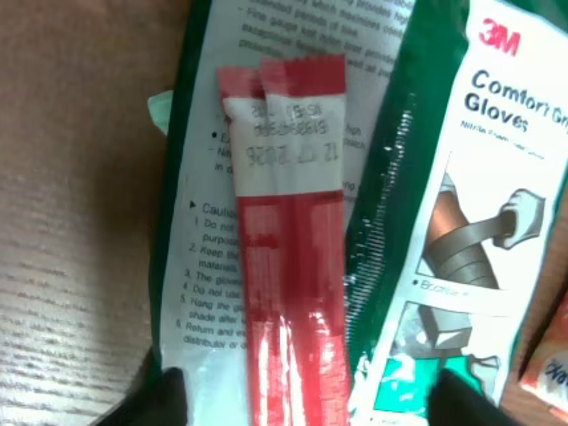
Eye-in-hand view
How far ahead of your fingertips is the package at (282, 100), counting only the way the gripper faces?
Still 1.5 inches.

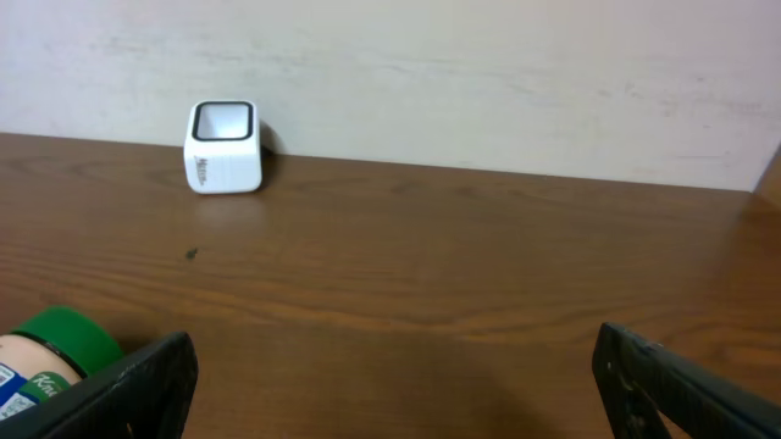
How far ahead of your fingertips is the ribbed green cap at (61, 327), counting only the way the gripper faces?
Still 4.1 inches.

